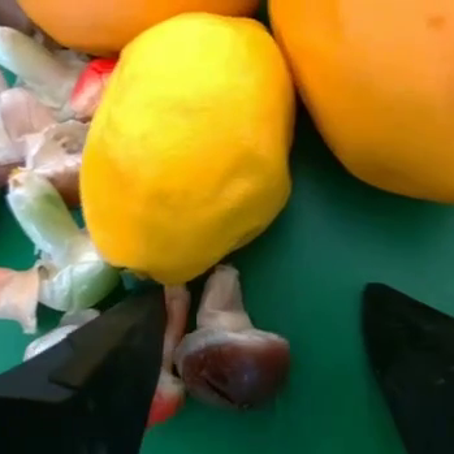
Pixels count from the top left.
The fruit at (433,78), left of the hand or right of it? Right
